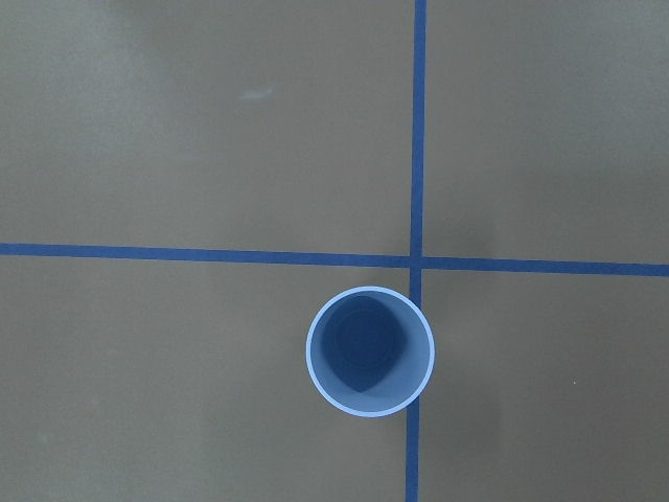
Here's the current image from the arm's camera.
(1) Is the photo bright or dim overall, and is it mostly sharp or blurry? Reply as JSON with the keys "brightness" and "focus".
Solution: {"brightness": "dim", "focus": "mostly sharp"}
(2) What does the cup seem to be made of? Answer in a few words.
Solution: Smooth, opaque plastic, it seems.
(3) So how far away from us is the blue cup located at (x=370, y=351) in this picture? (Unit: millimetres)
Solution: I'd say 400 millimetres.
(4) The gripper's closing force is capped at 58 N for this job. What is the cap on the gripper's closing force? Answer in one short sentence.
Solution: The closing force is capped at 58 N.
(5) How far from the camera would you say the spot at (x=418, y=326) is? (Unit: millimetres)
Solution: Approximately 315 millimetres.
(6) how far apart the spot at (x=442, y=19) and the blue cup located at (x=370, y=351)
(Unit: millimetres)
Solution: About 295 millimetres.
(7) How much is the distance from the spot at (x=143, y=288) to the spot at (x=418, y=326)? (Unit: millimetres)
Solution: They're about 236 millimetres apart.
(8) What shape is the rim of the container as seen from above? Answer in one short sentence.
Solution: The rim is round, close to a circle.
